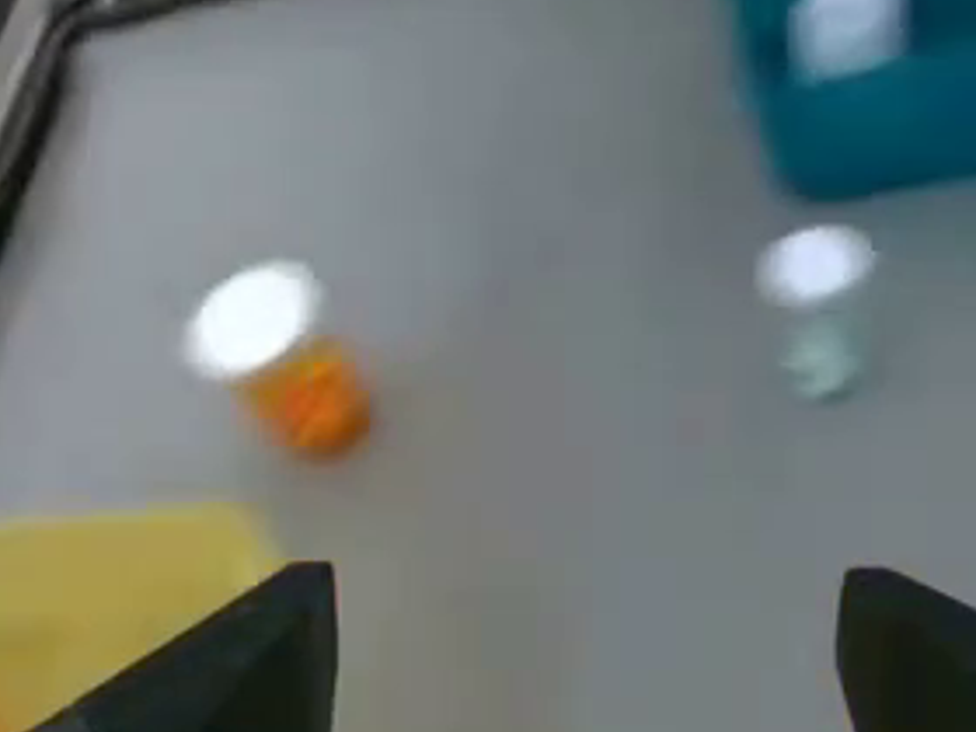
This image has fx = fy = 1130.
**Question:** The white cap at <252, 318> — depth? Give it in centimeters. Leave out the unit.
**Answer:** 39.8

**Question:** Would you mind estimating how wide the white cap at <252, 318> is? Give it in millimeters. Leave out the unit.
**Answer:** 53

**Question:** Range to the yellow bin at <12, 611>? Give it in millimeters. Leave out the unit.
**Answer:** 428

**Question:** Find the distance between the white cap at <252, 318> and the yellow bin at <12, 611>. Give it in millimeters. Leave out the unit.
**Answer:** 149

